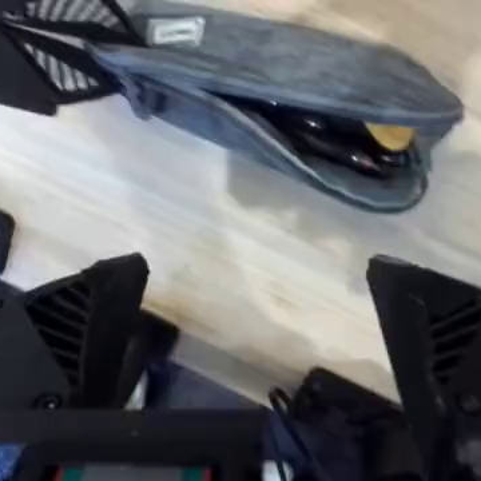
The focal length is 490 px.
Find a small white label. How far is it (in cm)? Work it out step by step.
Pixel: (170, 31)
Edge pixels: (147, 32), (202, 32)
Size in pixels = 202 − 147 = 55 px
Real size ≈ 3.5 cm
Distance from the camera = focal length × real size / size in pixels = 490 × 3.5 / 55 = 31.2 cm
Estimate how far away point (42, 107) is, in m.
0.284
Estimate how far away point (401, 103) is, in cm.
27.6
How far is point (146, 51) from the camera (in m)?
0.280
